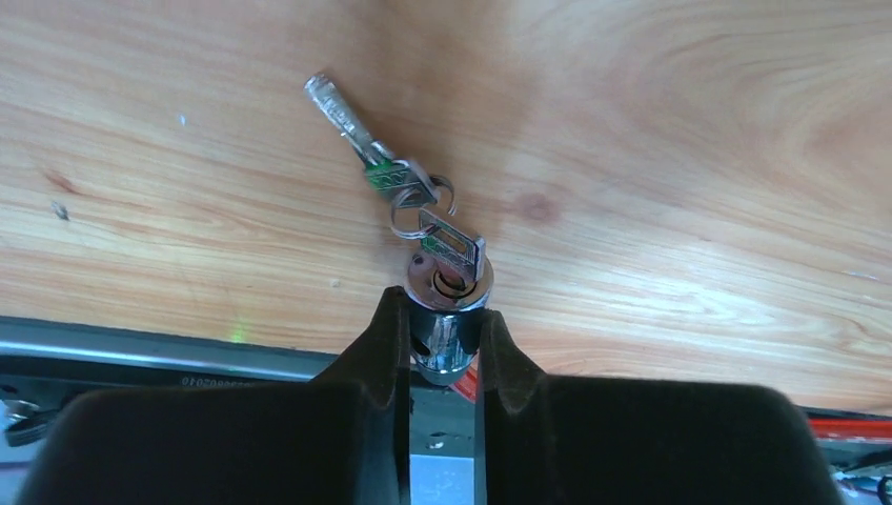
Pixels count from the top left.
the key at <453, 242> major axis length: 24 mm.
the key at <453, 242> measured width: 12 mm.
